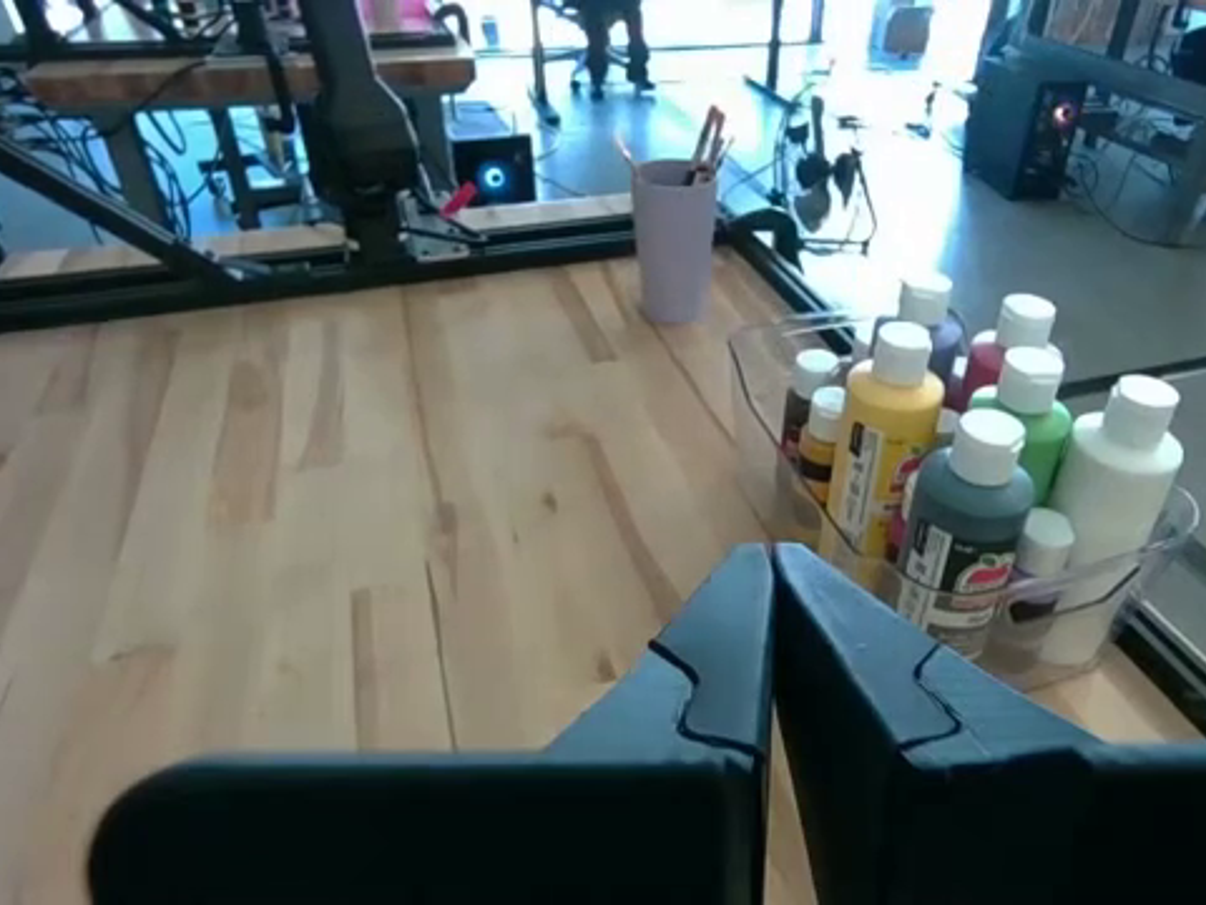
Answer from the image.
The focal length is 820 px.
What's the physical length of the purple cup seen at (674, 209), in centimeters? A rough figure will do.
Looks like 14 cm.
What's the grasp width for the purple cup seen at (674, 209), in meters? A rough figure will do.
It's about 0.07 m across.
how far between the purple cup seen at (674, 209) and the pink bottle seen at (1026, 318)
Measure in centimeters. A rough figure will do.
approx 35 cm
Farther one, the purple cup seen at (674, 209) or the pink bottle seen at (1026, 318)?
It would be the purple cup.
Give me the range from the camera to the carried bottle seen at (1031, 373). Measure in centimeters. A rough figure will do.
The camera is 37 cm from the carried bottle seen at (1031, 373).
